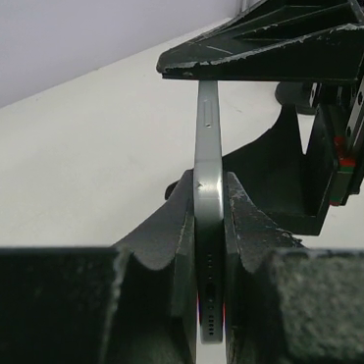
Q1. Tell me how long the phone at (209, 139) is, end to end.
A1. Judging from the image, the phone at (209, 139) is about 9.2 cm long.

